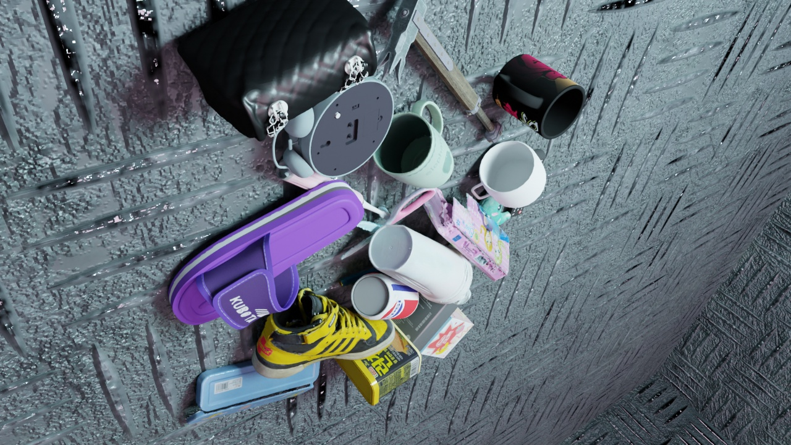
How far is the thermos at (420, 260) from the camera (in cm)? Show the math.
Opposite edges: (372, 236), (471, 294)
True span across the line of sight ~ 17.6 cm
Apparent span = sqrt((471 - 372)**2 + (294 - 236)**2) = 115 px
Focal length ~ 570 px
Depth = focal length * true span / apparent span = 570 * 17.6 / 115 = 87.2 cm
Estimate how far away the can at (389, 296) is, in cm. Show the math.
Opposite edges: (350, 296), (419, 296)
True span across the line of sight ~ 10.8 cm
Apparent span = 419 - 350 = 69 px
Depth = focal length * true span / apparent span = 570 * 10.8 / 69 = 89.2 cm
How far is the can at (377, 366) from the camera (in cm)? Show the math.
Opposite edges: (353, 385), (411, 341)
True span across the line of sight ~ 12.1 cm
Apparent span = sqrt((411 - 353)**2 + (385 - 341)**2) = 73 px
Depth = focal length * true span / apparent span = 570 * 12.1 / 73 = 94.5 cm
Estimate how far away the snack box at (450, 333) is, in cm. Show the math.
Opposite edges: (461, 310), (424, 355)
True span across the line of sight ~ 11.1 cm
Apparent span = sqrt((461 - 424)**2 + (355 - 310)**2) = 58 px
Depth = focal length * true span / apparent span = 570 * 11.1 / 58 = 109.1 cm
